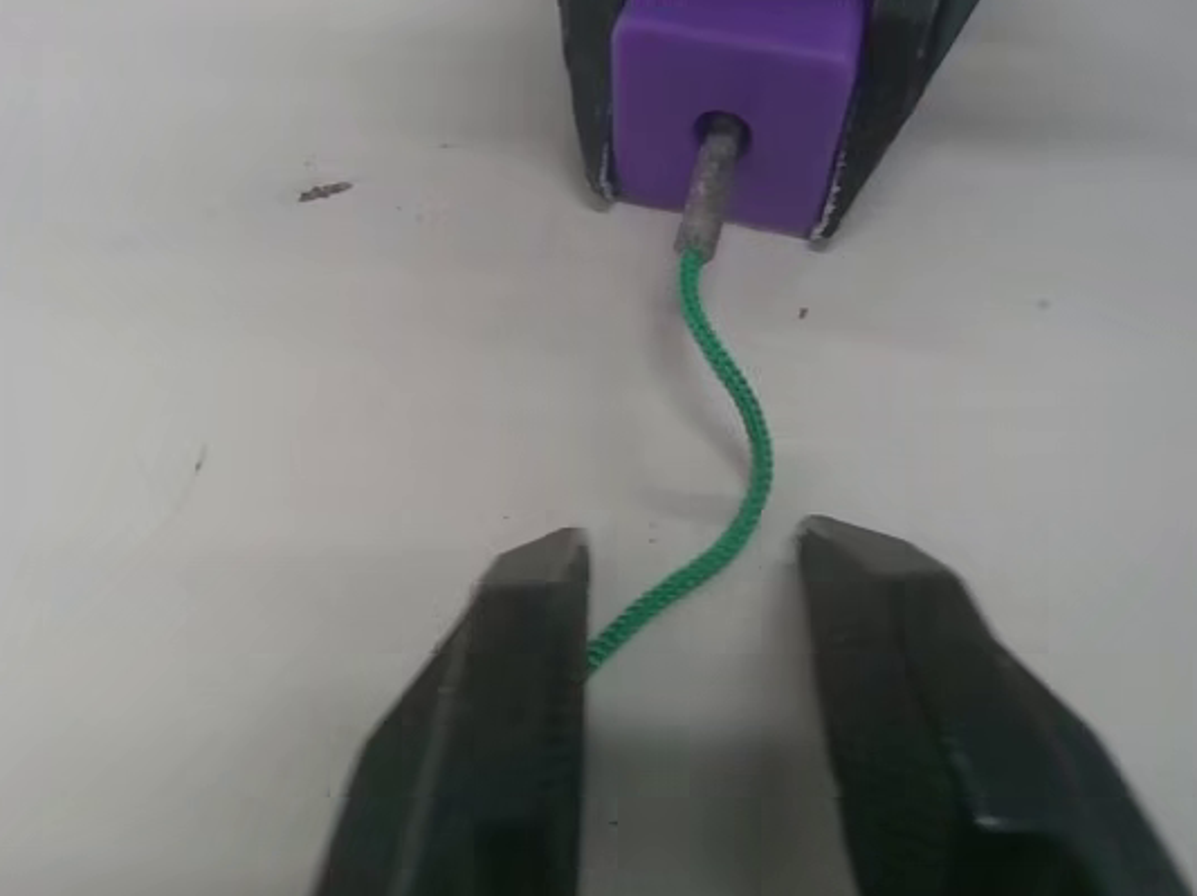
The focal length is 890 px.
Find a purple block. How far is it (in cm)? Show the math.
Pixel: (739, 25)
Edge pixels: (613, 53), (853, 88)
Size in the image = √((853 − 613)² + (88 − 53)²) = 243 px
Actual size ≈ 2.8 cm
Distance from the camera = focal length × actual size ÷ size in the image = 890 × 2.8 ÷ 243 = 10.3 cm
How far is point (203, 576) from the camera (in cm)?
9.8
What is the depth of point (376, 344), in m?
0.114
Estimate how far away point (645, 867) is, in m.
0.083
